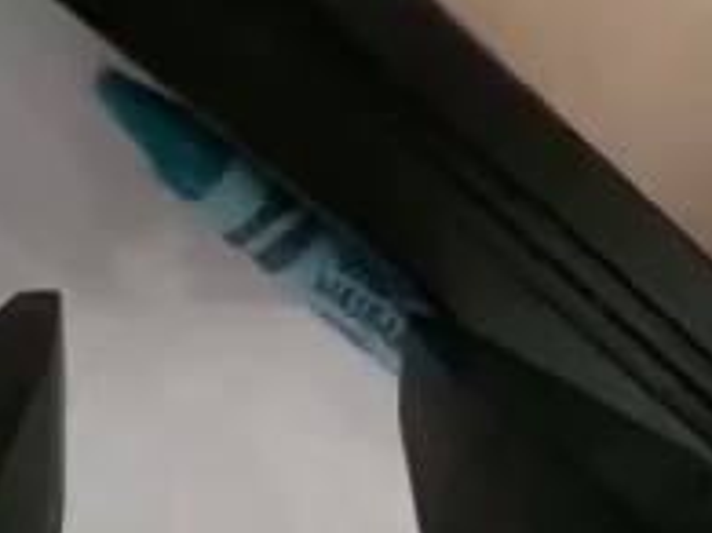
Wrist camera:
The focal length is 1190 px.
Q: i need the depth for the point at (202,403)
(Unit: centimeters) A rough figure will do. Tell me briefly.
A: Looks like 11 cm.
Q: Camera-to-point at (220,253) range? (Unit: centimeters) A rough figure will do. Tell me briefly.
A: It's about 11 cm away.
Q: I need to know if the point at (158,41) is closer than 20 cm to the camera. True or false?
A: True
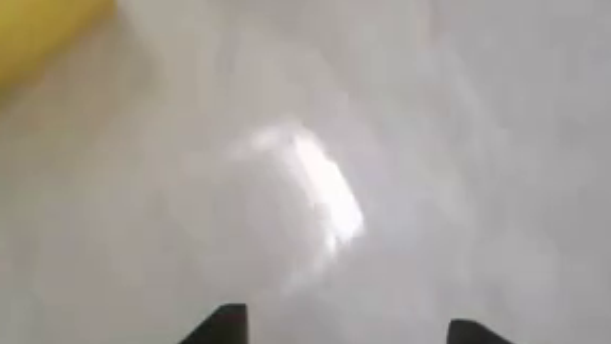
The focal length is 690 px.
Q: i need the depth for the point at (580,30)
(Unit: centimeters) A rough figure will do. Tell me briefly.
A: Looks like 30 cm.
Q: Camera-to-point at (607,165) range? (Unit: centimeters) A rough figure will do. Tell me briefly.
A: It's about 28 cm away.
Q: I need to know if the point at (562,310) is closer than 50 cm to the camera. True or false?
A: True
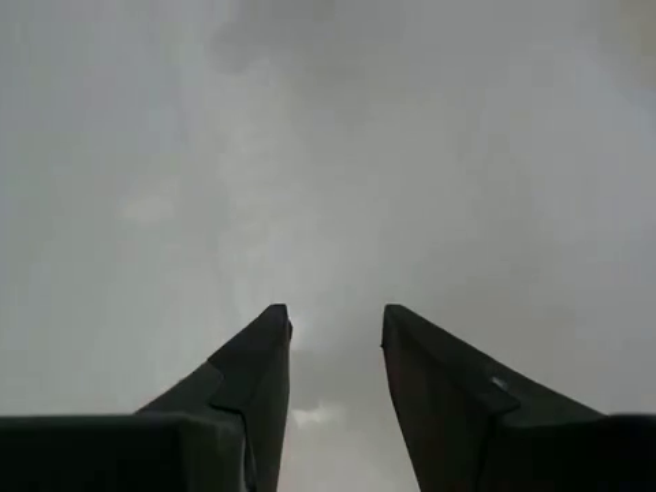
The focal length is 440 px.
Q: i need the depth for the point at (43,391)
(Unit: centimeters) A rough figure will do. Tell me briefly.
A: Looks like 24 cm.
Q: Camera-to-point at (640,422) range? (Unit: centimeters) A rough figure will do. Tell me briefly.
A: It's about 4 cm away.
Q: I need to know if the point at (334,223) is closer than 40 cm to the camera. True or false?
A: True
